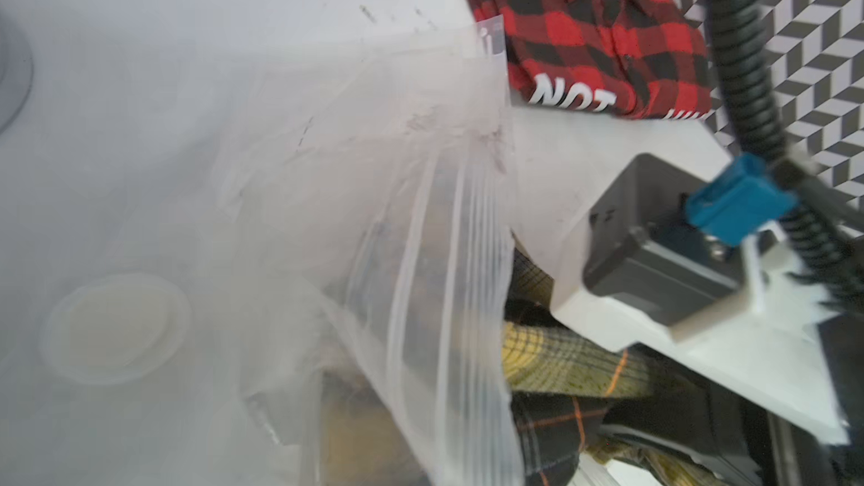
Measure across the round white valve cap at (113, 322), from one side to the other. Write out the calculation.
Actual span: about 5.8 cm
Edges: (100, 278), (130, 380)
Span in pixels = sqrt((130 - 100)^2 + (380 - 278)^2) = 106 px
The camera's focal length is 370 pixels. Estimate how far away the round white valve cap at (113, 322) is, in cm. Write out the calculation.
Depth = focal length * actual span / span in pixels = 370 * 5.8 / 106 = 20.2 cm
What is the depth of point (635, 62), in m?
0.415
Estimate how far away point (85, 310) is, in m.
0.207
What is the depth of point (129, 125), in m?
0.245
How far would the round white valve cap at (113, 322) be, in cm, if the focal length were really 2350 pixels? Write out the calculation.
Depth = focal length * actual span / span in pixels = 2350 * 5.8 / 106 = 128.6 cm
